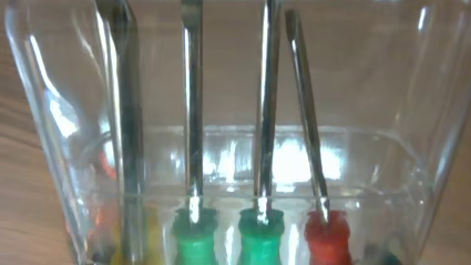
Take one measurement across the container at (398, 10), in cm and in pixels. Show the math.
True span ≈ 28.9 cm
Edges: (39, 132), (460, 132)
Span in pixels = 460 − 39 = 421 px
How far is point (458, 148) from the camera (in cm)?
25.7
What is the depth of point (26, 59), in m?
0.220
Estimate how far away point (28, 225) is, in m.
0.262
